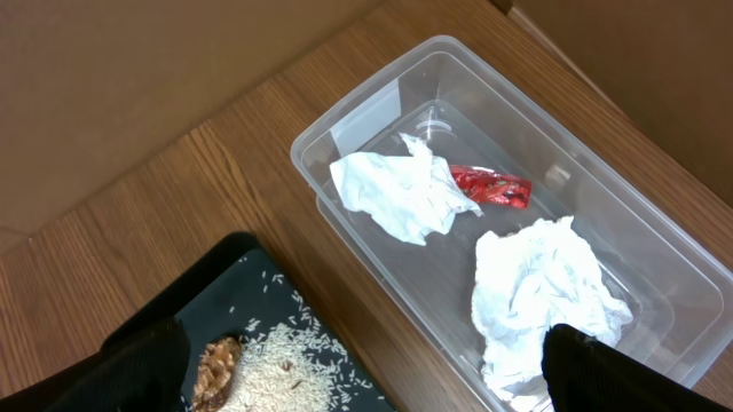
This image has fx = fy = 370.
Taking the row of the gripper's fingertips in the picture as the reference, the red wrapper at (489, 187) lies above it.
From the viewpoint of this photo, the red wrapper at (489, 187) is 37.3 centimeters away.
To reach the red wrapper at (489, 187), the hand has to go right.
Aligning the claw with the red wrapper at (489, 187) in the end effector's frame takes 12.2 centimeters to the right and 7.3 centimeters down.
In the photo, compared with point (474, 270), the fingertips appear lower.
